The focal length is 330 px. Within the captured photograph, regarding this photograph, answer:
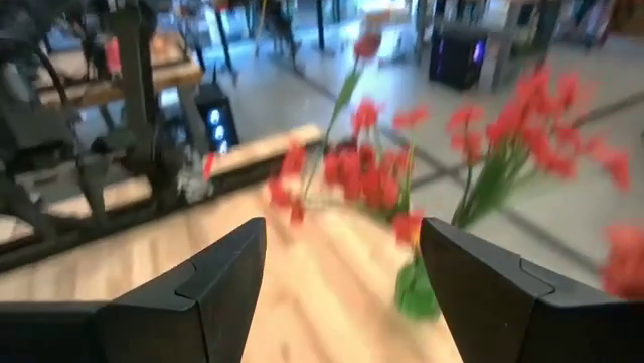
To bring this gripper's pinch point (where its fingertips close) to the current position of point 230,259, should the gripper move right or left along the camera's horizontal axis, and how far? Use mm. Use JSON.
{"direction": "left", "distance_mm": 30}

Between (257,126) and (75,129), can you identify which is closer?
(75,129)

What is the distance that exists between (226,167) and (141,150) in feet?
0.765

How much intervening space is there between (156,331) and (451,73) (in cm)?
355.7

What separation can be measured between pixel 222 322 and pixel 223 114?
86.10 inches

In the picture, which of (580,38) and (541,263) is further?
(580,38)

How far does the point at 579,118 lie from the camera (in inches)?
99.51

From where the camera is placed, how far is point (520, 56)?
306.8 cm

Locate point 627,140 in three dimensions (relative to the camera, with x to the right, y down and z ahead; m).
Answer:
(2.120, -0.256, 2.220)

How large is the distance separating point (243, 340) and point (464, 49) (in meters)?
3.440

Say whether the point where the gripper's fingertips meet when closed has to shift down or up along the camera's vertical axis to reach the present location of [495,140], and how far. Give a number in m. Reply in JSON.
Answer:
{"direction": "up", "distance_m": 0.055}

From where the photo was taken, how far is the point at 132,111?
562mm

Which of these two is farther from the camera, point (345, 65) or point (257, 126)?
point (345, 65)

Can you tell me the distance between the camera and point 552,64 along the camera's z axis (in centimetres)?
353.5

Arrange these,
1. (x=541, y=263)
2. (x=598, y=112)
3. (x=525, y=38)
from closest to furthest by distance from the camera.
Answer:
(x=541, y=263)
(x=598, y=112)
(x=525, y=38)

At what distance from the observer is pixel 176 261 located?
0.556 metres

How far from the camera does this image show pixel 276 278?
511 millimetres

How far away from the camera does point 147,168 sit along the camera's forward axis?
587 mm

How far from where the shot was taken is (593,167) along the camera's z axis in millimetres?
2032

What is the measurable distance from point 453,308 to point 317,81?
12.315ft

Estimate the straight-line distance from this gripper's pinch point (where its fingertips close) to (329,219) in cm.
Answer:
50.8

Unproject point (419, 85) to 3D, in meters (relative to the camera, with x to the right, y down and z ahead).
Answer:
(1.047, -0.975, 3.424)

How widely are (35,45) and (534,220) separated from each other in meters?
2.029

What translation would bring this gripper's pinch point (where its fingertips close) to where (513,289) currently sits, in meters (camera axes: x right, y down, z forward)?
(0.029, 0.004, -0.044)

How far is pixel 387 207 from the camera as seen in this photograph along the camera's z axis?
323 mm

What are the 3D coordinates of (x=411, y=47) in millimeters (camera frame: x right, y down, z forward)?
(1166, -1655, 4139)

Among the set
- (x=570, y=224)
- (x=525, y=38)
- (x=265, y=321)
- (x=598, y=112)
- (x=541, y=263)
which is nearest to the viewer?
(x=265, y=321)
